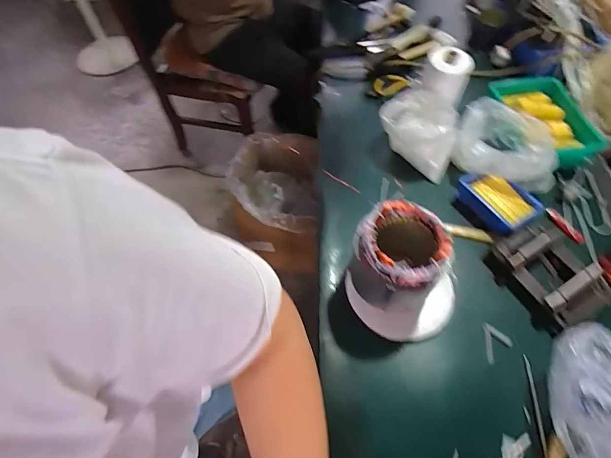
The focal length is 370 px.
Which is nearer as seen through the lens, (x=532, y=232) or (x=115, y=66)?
(x=532, y=232)

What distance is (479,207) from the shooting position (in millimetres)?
804

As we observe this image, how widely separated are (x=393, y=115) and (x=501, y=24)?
0.496 metres

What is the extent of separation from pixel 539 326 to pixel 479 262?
0.526 ft

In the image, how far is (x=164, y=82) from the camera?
5.542 feet

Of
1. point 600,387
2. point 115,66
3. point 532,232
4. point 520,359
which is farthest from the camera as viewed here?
point 115,66

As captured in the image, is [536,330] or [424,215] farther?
[536,330]

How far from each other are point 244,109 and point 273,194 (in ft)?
1.419

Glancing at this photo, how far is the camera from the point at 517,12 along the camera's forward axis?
1.003 m

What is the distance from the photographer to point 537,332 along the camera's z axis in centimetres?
70.2

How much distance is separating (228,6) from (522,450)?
1.488m

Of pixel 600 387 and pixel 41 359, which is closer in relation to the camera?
pixel 41 359

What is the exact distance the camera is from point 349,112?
1031 millimetres

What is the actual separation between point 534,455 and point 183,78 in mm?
1663

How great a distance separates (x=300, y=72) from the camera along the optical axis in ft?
4.860

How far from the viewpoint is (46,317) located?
13.1 cm

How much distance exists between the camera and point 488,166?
0.799 metres

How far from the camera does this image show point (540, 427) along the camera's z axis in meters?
0.600

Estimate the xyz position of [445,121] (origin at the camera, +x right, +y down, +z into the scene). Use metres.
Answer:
(0.303, -0.233, 0.799)

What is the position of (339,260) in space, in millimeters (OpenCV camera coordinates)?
(70, 64, 767)

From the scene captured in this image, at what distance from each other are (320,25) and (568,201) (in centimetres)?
102.4

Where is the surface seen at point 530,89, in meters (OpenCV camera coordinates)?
(0.575, -0.356, 0.936)

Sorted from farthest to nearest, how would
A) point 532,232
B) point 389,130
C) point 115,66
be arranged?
1. point 115,66
2. point 389,130
3. point 532,232
